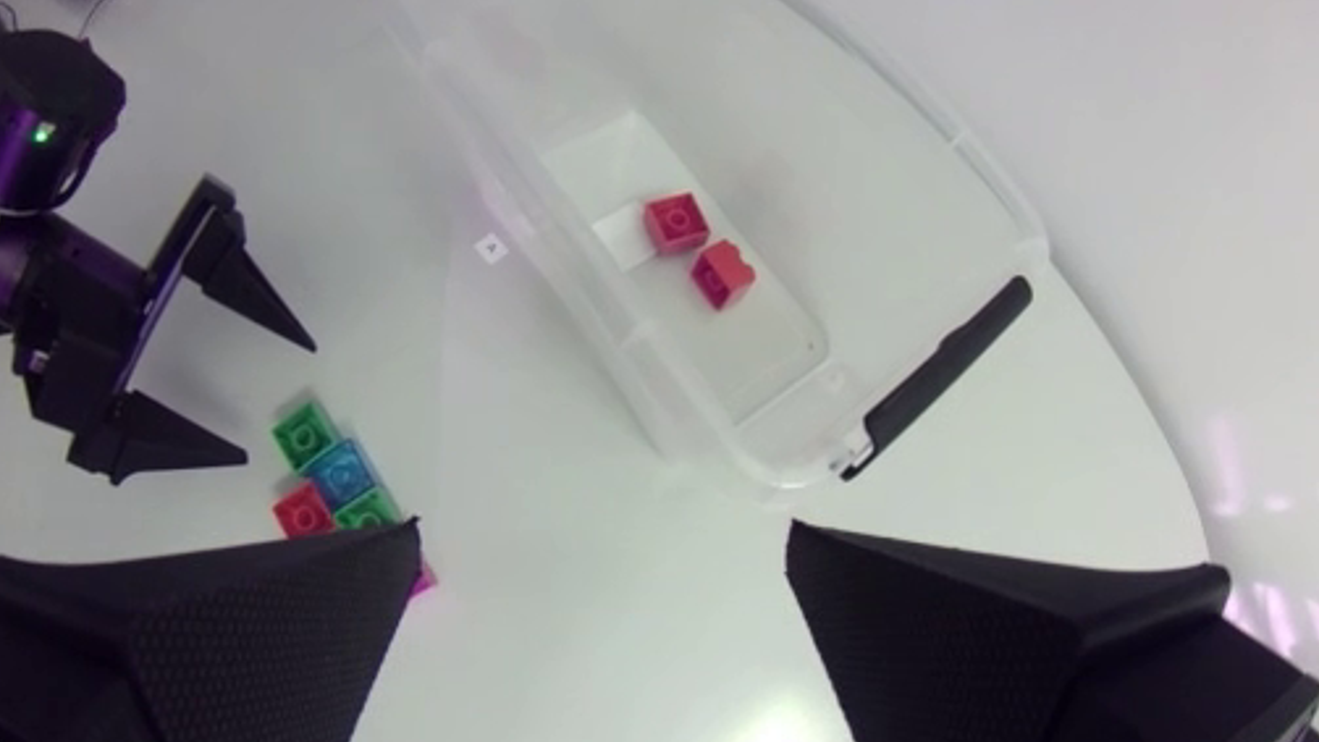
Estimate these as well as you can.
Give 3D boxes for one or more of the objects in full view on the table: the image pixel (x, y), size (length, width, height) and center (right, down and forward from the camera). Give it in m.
1. green toy brick: [305, 433], [0.036, 0.031, 0.020], [-0.205, 0.039, 0.304] m

